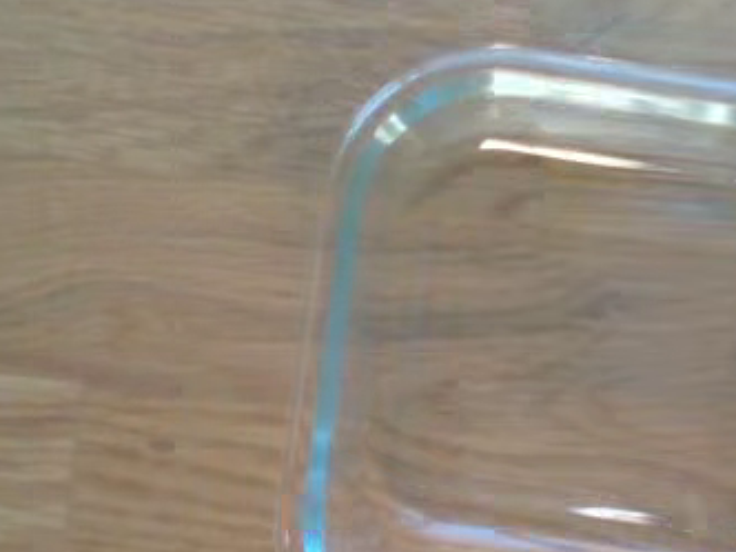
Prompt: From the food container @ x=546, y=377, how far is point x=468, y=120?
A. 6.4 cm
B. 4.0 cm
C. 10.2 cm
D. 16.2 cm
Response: A

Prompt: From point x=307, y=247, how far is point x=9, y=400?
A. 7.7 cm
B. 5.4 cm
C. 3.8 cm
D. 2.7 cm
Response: A

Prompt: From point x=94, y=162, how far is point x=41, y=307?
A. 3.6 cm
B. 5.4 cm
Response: A

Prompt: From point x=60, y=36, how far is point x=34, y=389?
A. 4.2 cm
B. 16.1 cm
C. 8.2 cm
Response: C

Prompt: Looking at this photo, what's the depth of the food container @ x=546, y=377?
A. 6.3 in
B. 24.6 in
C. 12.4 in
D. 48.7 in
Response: C

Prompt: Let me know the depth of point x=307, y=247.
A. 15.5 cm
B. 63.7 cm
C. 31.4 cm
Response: C

